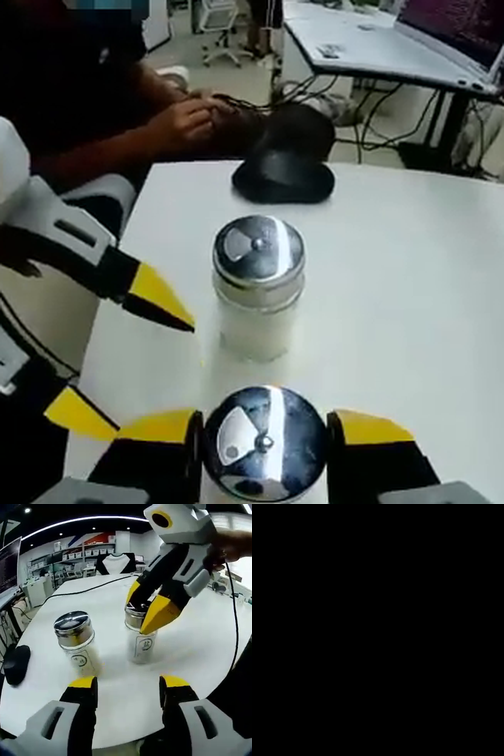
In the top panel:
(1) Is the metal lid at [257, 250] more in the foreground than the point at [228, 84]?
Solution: Yes
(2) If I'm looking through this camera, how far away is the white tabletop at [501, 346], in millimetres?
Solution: Approximately 200 millimetres
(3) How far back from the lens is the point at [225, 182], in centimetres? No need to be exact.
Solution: Approximately 34 centimetres
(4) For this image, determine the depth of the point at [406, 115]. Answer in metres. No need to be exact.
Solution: Approximately 1.80 metres
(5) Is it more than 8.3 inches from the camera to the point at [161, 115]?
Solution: Yes
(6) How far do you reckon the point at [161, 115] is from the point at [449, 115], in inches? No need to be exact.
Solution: Approximately 21 inches
